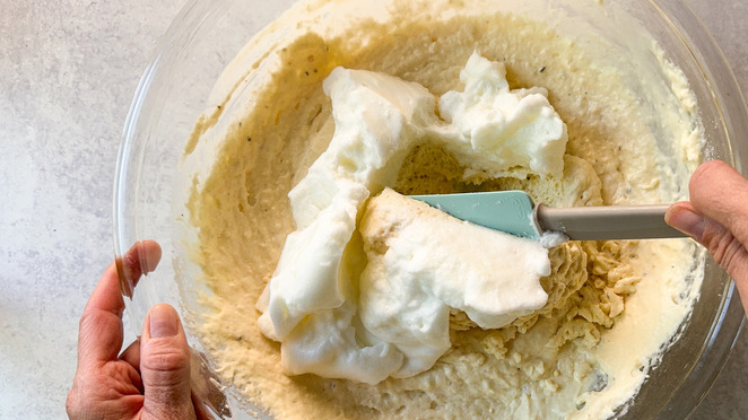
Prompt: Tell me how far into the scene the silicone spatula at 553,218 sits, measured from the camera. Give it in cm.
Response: 43.8 cm

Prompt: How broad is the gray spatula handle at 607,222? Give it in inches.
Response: 0.7 in

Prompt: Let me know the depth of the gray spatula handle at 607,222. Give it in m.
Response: 0.411 m

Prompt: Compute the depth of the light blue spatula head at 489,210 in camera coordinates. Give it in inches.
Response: 18.3 in

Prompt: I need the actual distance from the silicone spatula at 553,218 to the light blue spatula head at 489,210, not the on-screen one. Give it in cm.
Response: 4.3 cm

